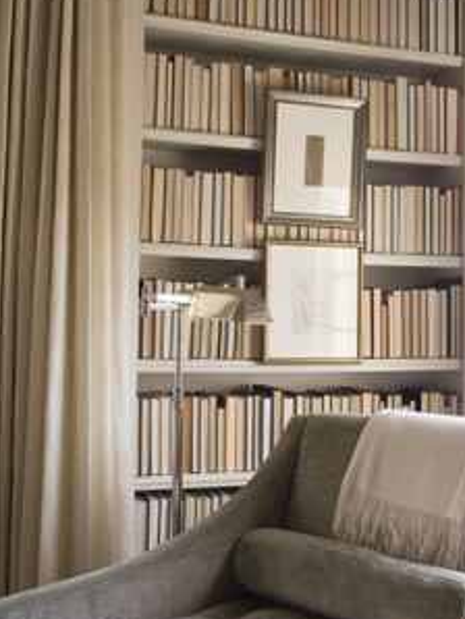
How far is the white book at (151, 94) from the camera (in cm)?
269.3
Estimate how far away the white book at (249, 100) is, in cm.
281.2
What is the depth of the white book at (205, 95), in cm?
275.8
